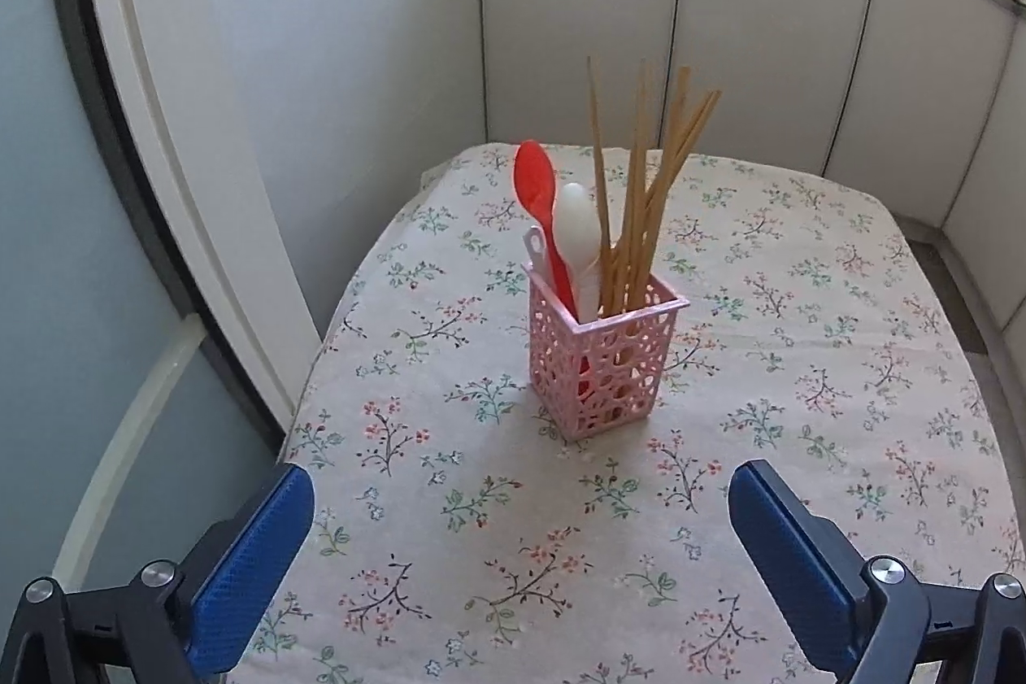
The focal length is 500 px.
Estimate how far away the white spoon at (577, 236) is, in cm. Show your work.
Physical span ≈ 8.1 cm
Opposite edges: (577, 183), (577, 311)
Apparent span = 311 - 183 = 128 px
Distance from the camera = focal length · physical span / apparent span = 500 · 8.1 / 128 = 31.6 cm
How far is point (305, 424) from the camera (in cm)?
32.4
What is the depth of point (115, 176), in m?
0.17
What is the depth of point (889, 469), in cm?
30.3
